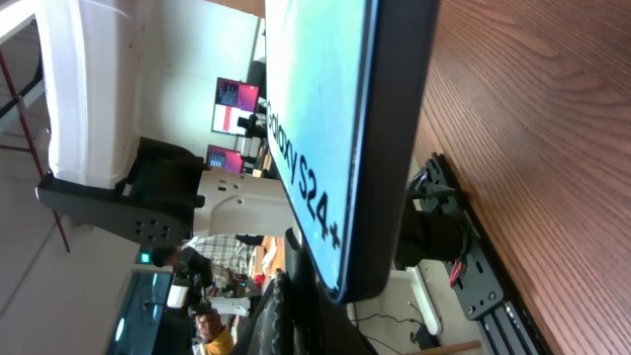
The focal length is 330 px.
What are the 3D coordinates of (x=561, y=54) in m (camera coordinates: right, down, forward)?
(0.276, -0.138, 0.368)

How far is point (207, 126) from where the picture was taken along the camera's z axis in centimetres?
372.8

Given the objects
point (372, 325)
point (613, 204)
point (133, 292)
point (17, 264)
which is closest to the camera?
point (613, 204)

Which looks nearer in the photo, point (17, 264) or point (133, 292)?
point (17, 264)

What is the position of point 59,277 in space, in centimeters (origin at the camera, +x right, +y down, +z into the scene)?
(-299.9, 117.1, 376.2)

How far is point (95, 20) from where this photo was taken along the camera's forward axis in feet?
0.650

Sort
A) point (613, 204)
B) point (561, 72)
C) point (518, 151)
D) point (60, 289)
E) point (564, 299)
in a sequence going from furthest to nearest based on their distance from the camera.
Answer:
point (60, 289)
point (518, 151)
point (561, 72)
point (564, 299)
point (613, 204)

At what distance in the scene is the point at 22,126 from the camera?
3332 millimetres

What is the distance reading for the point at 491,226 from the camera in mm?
419

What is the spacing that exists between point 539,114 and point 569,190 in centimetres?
9.9

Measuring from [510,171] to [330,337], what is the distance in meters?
0.419

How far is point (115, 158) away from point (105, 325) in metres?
4.671

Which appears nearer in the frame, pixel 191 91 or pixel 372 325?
pixel 372 325

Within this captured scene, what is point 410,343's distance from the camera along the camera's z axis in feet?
6.572

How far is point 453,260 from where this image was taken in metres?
0.432

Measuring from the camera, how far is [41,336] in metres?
3.420

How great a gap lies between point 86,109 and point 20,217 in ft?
14.725

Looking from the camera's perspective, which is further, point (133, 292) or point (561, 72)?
point (133, 292)

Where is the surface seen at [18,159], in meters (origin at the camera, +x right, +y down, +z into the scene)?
(-3.201, -0.197, 3.458)

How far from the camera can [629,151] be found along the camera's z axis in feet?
0.959

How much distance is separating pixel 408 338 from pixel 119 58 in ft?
7.289

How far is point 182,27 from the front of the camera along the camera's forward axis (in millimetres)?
3351

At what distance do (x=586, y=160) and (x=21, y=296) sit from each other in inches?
188.82
